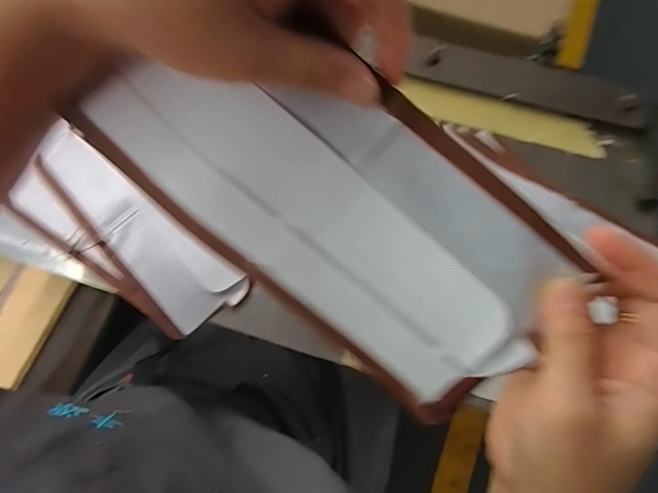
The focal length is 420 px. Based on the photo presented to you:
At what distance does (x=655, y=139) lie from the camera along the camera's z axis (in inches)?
14.97

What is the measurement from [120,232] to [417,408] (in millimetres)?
297

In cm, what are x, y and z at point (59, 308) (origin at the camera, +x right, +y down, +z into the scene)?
(-31.1, 7.1, 48.3)

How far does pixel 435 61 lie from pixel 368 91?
0.274 meters

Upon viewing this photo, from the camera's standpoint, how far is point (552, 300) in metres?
0.177

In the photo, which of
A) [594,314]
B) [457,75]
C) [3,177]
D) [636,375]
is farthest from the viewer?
[457,75]

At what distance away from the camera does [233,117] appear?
0.562ft

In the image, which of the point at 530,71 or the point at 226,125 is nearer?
the point at 226,125

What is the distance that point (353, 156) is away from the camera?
0.582 feet

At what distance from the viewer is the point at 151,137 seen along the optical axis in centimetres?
19.2

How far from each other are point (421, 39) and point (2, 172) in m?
0.351

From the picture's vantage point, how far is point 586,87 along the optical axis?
0.376 m

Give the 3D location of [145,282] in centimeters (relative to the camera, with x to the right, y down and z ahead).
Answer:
(-15.8, 3.1, 36.0)

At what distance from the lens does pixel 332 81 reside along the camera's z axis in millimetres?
162

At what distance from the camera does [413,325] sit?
19.8cm

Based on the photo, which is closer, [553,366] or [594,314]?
[553,366]

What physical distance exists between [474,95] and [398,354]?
0.976 feet

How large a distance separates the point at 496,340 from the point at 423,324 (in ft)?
0.106

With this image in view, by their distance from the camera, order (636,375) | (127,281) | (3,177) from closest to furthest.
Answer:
(636,375)
(3,177)
(127,281)

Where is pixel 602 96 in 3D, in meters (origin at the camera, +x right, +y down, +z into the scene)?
(0.245, -0.135, 0.376)

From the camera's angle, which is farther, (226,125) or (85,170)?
(85,170)

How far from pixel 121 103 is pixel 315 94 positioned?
93 millimetres

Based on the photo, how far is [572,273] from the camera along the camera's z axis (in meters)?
0.176
